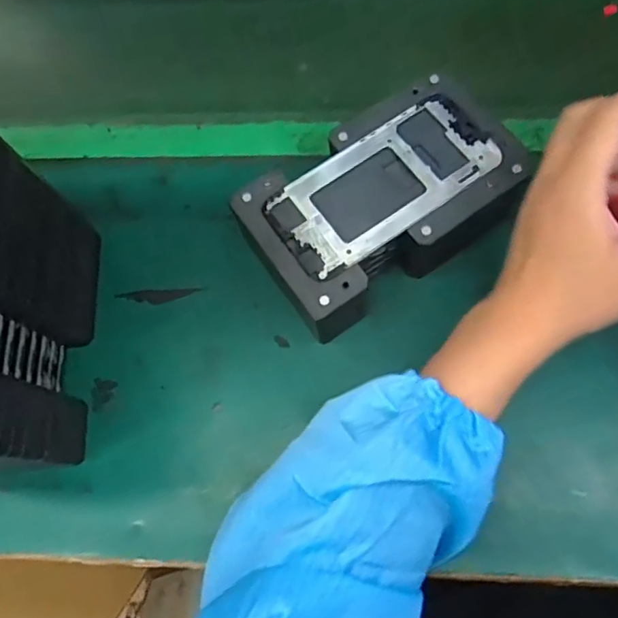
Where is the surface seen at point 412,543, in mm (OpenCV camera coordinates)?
(56, 126, 294)

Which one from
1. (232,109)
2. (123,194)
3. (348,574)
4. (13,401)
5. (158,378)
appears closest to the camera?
(348,574)

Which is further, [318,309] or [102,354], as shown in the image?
[102,354]

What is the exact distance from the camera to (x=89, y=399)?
0.393 meters

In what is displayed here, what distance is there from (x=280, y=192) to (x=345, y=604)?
0.817 ft

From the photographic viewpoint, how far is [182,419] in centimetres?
39.1

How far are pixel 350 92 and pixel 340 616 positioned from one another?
1.314 feet

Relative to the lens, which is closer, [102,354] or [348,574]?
[348,574]

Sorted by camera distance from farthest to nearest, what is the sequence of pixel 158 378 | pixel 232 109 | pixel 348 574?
pixel 232 109 > pixel 158 378 > pixel 348 574

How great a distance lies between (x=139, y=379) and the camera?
39.8 centimetres

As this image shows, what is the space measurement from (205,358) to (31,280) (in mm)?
125

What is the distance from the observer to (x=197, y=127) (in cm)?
46.3

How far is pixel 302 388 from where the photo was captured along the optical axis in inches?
15.52

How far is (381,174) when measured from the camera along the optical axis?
37.0 centimetres

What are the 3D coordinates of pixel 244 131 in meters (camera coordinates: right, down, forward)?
(-0.056, -0.153, 0.457)

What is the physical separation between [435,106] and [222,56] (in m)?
0.229

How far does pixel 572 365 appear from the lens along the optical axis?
14.98 inches

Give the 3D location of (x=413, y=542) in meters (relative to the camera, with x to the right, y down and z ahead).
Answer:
(0.057, 0.126, 0.295)

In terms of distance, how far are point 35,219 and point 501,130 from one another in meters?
0.316

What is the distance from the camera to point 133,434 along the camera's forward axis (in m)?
0.387

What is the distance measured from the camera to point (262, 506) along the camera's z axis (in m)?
0.311

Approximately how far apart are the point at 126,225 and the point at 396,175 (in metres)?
0.221

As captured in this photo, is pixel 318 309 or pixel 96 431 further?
pixel 96 431
